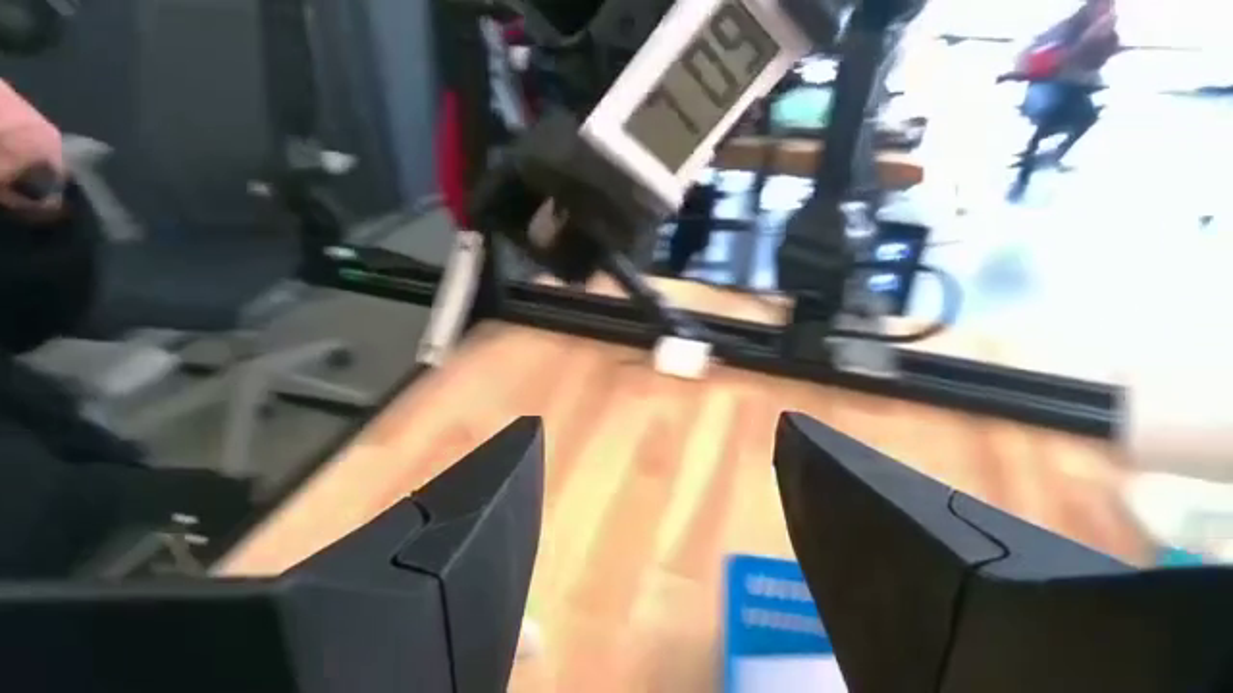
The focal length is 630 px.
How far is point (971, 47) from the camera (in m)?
3.292
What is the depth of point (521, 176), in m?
0.242
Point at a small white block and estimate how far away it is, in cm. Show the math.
Pixel: (682, 355)
Endpoints: (656, 353), (707, 362)
Size in the image = sqrt((707 - 656)**2 + (362 - 353)**2) = 52 px
Physical size ~ 5.4 cm
Distance = focal length * physical size / size in the image = 630 * 5.4 / 52 = 65.4 cm
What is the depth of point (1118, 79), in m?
3.187
